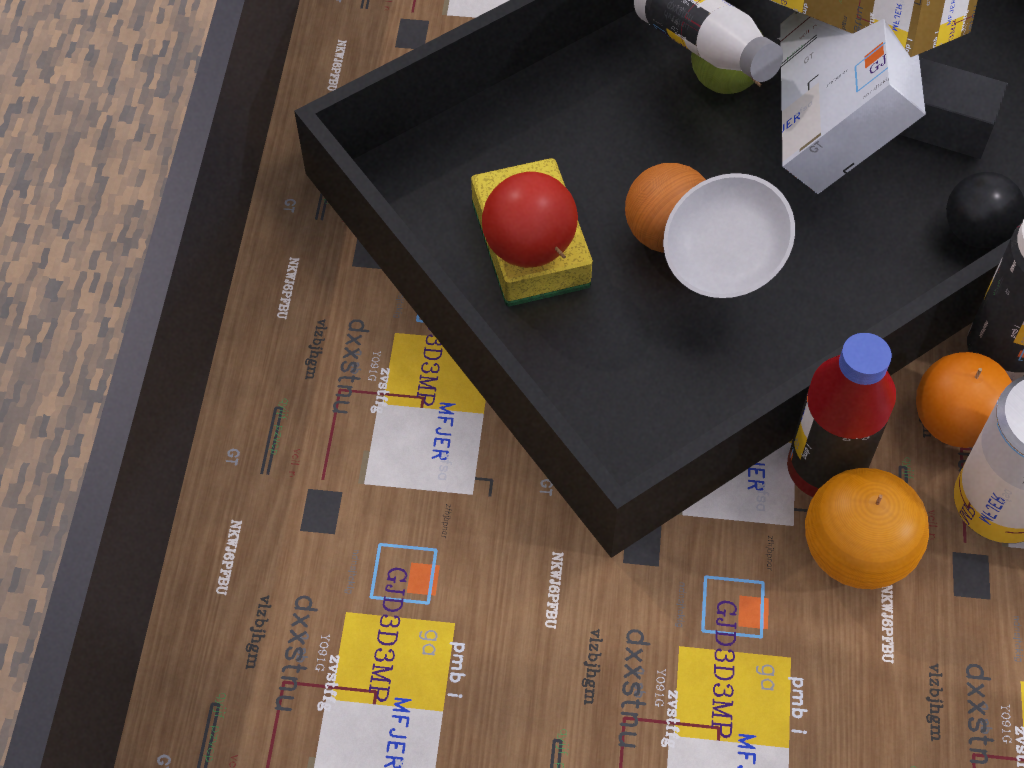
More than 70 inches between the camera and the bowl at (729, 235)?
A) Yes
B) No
B) No
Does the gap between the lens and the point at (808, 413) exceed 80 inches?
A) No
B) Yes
A) No
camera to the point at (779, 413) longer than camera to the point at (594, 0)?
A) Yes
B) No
B) No
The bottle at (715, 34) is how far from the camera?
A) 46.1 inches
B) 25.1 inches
A) 46.1 inches
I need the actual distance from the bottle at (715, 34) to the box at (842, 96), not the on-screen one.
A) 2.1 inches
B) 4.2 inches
B) 4.2 inches
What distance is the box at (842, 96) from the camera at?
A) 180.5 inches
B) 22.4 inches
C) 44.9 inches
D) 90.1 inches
C) 44.9 inches
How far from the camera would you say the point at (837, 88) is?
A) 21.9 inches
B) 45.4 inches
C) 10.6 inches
B) 45.4 inches
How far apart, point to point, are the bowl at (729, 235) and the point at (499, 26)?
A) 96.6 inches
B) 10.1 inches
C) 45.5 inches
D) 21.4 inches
B) 10.1 inches
